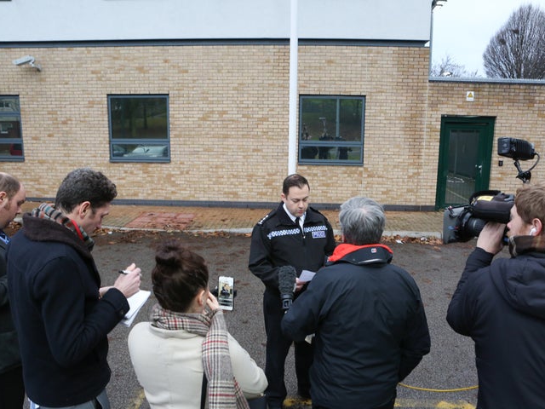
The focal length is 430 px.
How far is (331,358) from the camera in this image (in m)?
2.19

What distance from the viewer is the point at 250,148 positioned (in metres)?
11.0

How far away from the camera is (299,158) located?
11071 mm

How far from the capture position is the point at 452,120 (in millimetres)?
10847

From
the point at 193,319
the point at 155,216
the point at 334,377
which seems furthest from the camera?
the point at 155,216

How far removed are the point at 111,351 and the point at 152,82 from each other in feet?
27.3

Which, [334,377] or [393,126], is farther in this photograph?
[393,126]

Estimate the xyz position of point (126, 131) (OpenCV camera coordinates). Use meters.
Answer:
(-3.84, -1.92, 11.56)

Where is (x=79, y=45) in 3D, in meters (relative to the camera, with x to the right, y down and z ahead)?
(-4.92, -4.05, 11.23)

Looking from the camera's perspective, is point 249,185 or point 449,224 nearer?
point 449,224

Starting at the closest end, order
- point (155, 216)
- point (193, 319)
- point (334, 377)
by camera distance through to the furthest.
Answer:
point (193, 319)
point (334, 377)
point (155, 216)

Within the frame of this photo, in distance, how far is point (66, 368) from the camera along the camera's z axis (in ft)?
6.60

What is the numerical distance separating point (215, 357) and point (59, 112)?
1155cm

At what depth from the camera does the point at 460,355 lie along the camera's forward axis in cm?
419

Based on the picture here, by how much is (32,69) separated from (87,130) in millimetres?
2099

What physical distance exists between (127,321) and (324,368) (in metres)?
1.02

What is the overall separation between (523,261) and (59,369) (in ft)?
6.71

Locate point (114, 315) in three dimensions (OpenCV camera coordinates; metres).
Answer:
(-0.73, 0.51, 2.02)

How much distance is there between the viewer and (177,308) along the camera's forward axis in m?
1.80

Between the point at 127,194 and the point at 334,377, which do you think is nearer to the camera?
the point at 334,377

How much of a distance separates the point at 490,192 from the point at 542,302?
98cm

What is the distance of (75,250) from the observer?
1957 mm

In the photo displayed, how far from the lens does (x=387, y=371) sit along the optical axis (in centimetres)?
219
